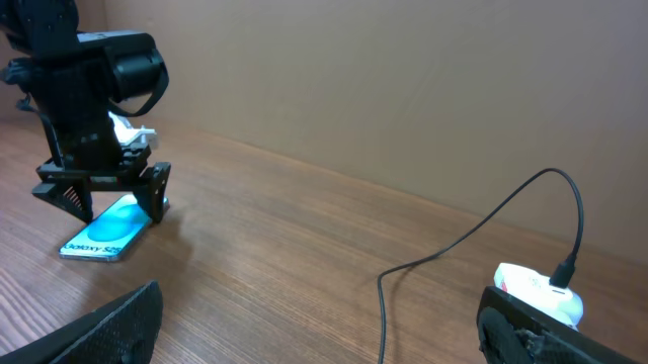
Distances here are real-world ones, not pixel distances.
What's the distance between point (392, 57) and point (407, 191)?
247 mm
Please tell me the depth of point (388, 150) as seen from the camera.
622 mm
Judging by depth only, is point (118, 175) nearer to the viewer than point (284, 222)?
Yes
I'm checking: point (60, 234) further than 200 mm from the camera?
Yes
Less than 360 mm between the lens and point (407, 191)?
No
